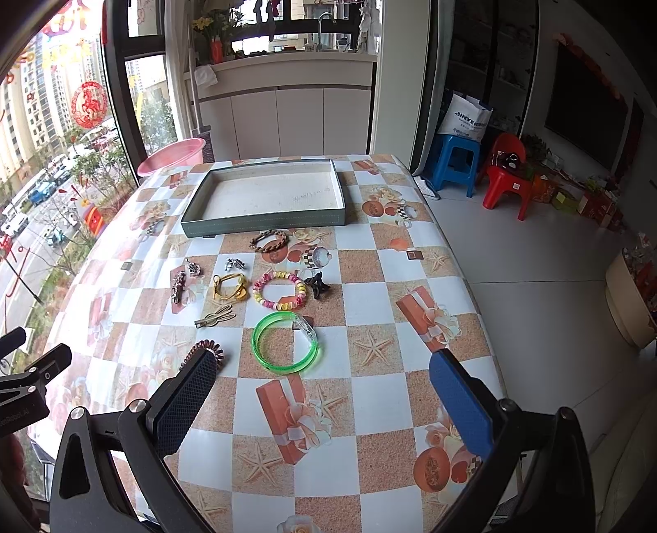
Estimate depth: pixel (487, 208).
152.0 cm

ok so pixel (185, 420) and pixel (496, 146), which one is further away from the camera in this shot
Pixel (496, 146)

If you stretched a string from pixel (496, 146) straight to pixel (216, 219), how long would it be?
199.2 cm

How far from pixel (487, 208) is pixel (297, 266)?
178.0 cm

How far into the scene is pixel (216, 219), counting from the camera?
39.0 cm

